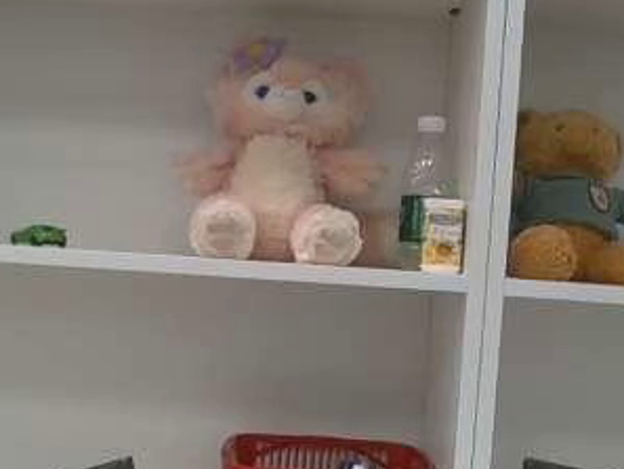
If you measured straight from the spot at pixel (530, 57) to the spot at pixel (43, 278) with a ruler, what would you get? Around 0.709 m.
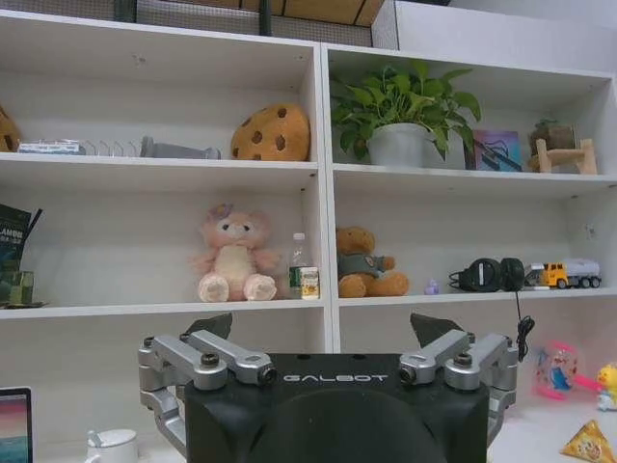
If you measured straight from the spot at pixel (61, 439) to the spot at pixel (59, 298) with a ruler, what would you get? Around 0.362 m.
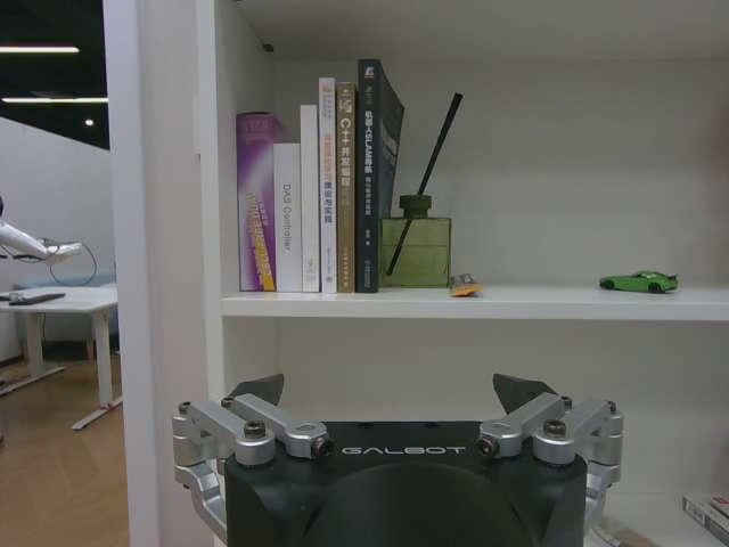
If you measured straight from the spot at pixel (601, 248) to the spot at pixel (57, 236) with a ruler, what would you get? Around 4.708 m.
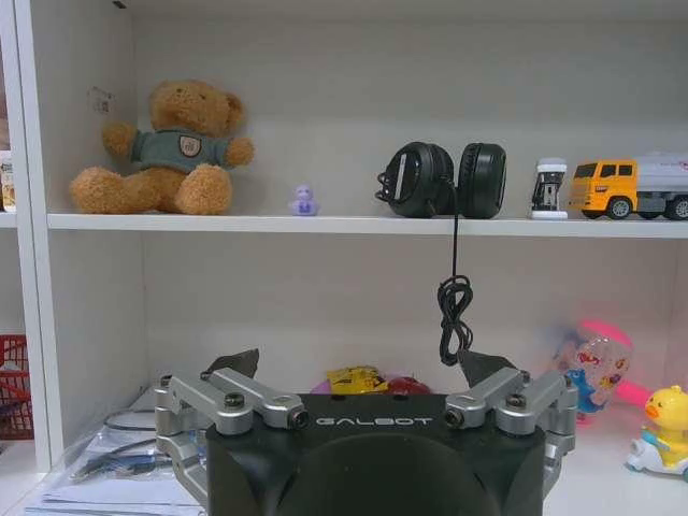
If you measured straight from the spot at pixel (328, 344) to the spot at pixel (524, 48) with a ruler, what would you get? Around 0.612 m.
